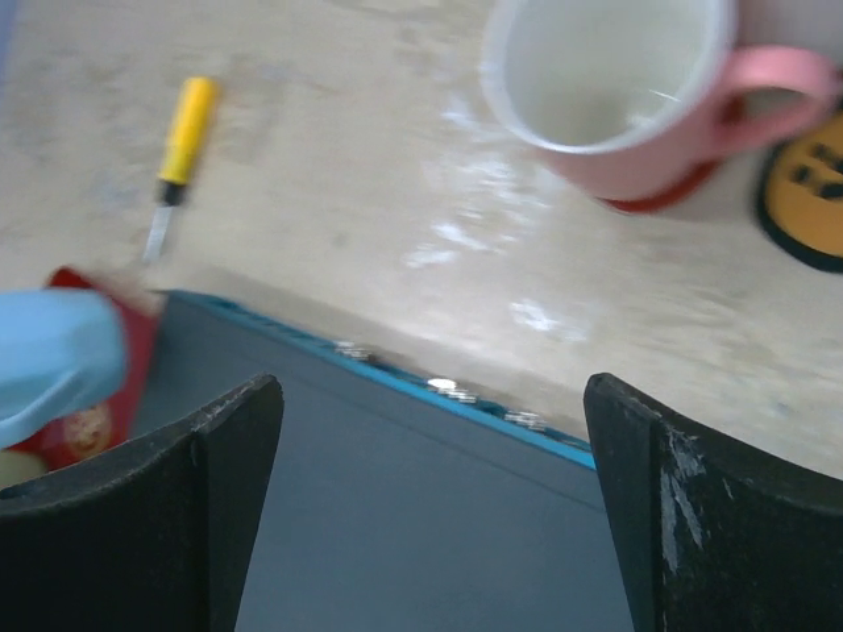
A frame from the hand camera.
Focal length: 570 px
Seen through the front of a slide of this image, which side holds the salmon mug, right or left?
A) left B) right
B)
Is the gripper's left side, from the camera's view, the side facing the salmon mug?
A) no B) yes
A)
